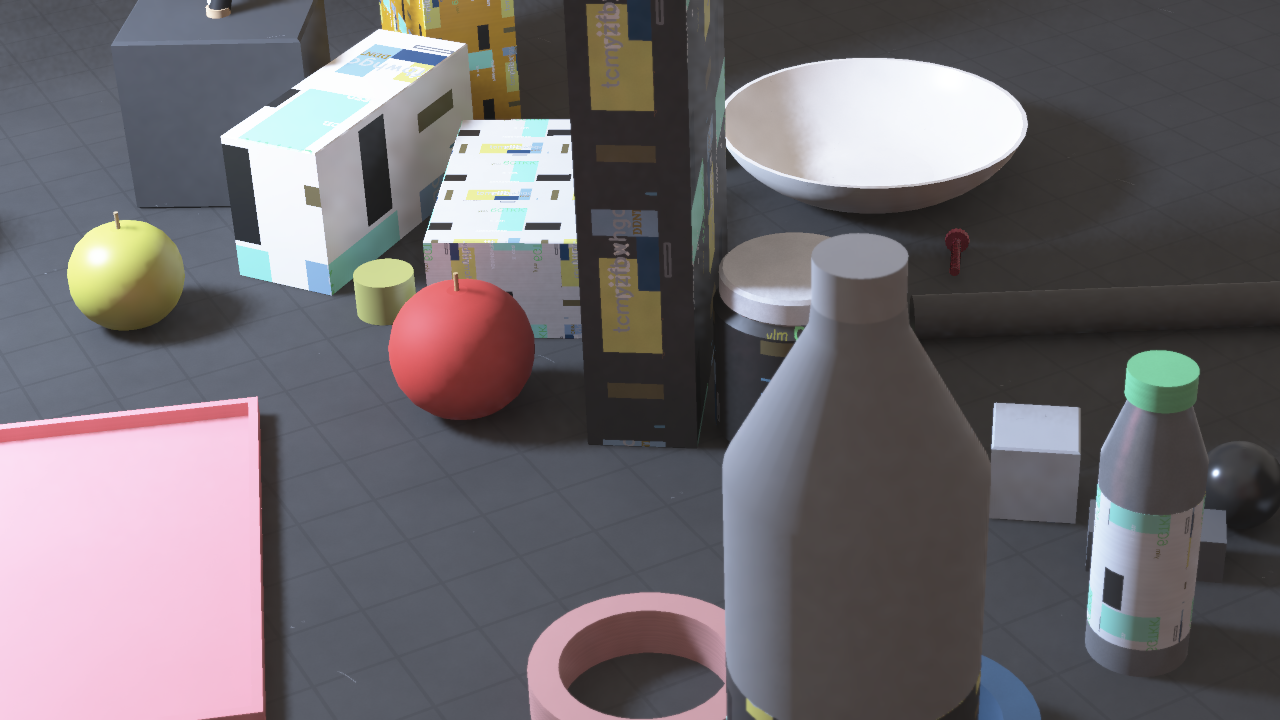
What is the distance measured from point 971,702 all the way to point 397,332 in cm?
50.2

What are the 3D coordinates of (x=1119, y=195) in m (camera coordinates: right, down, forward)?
(0.299, -0.103, 1.416)

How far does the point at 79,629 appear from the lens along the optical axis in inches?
41.84

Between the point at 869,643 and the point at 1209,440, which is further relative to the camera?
the point at 1209,440

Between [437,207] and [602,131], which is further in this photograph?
[437,207]

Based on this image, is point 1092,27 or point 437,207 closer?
point 437,207

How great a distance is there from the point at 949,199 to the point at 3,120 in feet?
2.17

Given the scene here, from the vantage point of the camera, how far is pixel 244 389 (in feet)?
4.10

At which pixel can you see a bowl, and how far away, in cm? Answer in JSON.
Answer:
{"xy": [873, 133], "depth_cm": 149.1}

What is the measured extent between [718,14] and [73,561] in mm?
445

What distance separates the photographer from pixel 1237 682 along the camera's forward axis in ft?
3.30

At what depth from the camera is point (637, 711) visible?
3.288ft

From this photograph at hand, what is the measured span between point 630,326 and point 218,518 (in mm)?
228

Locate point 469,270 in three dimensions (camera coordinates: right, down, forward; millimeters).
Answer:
(-95, -50, 1267)

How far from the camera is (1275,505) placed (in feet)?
3.56

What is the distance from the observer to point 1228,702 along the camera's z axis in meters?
0.99

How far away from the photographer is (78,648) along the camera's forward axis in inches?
41.35

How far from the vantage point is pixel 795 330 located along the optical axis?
1126 millimetres
